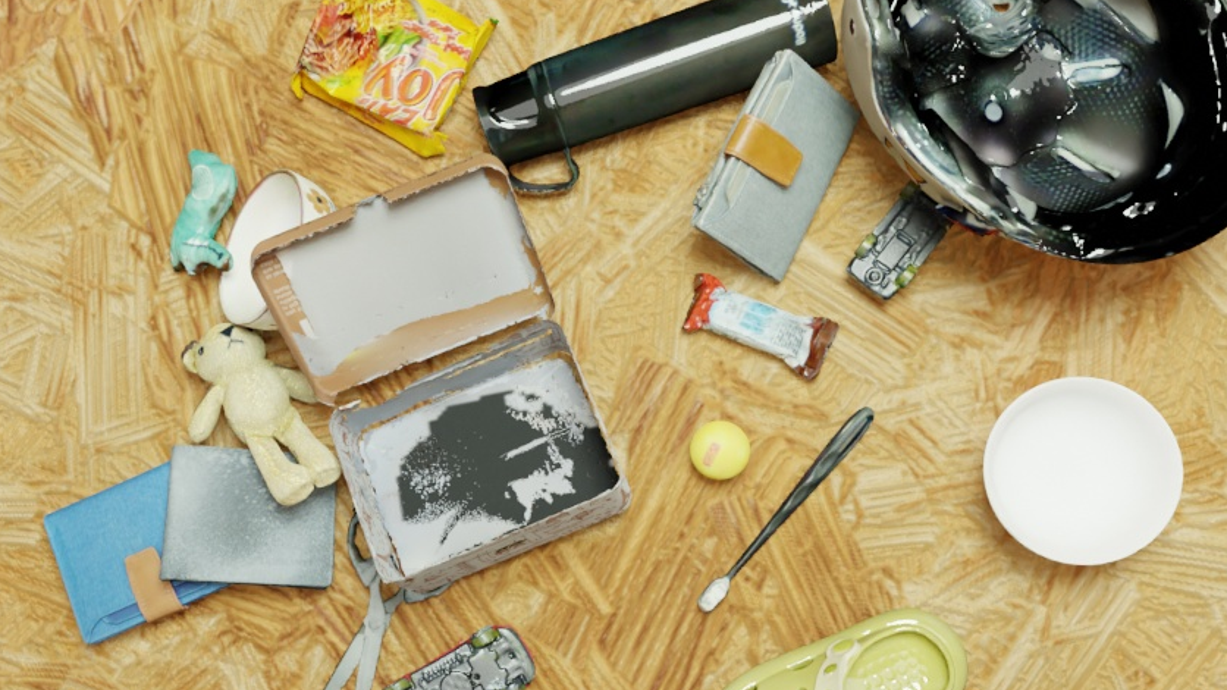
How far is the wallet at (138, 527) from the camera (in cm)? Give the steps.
Opposite edges: (84, 642), (220, 582)
Actual size ≈ 10.8 cm
Size in the image = √((220 - 84)² + (642 - 582)²) = 149 px
Focal length ≈ 1350 px
Depth = focal length × actual size / size in the image = 1350 × 10.8 / 149 = 97.9 cm
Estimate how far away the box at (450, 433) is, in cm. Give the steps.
Opposite edges: (365, 198), (514, 558)
Actual size ≈ 26.1 cm
Size in the image = √((514 - 365)² + (558 - 198)²) = 390 px
Depth = focal length × actual size / size in the image = 1350 × 26.1 / 390 = 90.3 cm
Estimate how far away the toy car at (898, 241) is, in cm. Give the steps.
Opposite edges: (933, 201), (865, 287)
Actual size ≈ 7.5 cm
Size in the image = √((933 - 865)² + (287 - 201)²) = 110 px
Depth = focal length × actual size / size in the image = 1350 × 7.5 / 110 = 92.0 cm
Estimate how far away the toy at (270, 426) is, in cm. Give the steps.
Opposite edges: (185, 346), (333, 484)
Actual size ≈ 14.2 cm
Size in the image = √((333 - 185)² + (484 - 346)²) = 202 px
Depth = focal length × actual size / size in the image = 1350 × 14.2 / 202 = 94.9 cm
